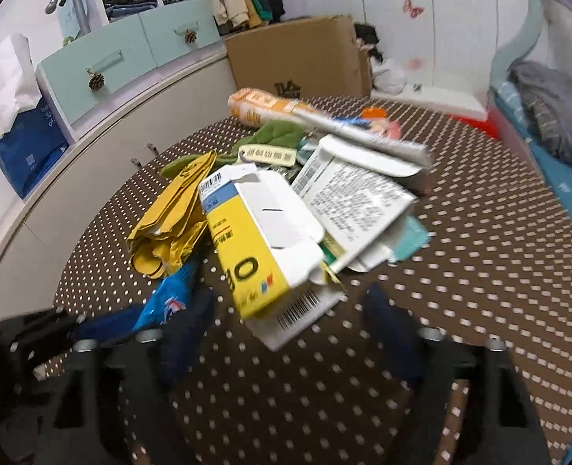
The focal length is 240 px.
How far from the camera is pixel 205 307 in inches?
3.74

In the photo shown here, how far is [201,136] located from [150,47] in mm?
620

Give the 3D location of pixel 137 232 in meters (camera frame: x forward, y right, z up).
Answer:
(0.142, -0.100, -0.001)

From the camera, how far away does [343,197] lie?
4.89 inches

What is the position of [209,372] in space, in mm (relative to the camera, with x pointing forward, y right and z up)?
(119, -44, -81)

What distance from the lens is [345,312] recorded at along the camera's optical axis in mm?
129

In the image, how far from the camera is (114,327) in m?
0.110

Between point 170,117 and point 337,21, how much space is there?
0.610 m

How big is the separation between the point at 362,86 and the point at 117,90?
1.051 meters

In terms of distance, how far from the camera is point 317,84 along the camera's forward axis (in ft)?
2.415

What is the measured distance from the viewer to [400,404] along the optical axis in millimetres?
87

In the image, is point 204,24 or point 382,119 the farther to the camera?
point 204,24

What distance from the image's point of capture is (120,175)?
537 mm

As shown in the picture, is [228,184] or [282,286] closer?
[282,286]

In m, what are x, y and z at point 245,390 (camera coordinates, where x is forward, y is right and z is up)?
(0.109, -0.022, -0.085)

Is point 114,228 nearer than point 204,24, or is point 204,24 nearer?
point 114,228

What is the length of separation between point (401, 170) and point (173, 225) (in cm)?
13.2

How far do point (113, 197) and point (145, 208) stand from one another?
106 millimetres

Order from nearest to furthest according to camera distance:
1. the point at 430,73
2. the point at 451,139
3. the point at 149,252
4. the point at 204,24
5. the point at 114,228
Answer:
the point at 149,252
the point at 451,139
the point at 114,228
the point at 204,24
the point at 430,73

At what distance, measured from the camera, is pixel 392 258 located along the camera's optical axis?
141mm

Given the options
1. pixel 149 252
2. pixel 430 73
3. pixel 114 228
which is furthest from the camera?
pixel 430 73

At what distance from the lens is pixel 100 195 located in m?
0.492

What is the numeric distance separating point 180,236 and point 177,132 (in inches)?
27.11
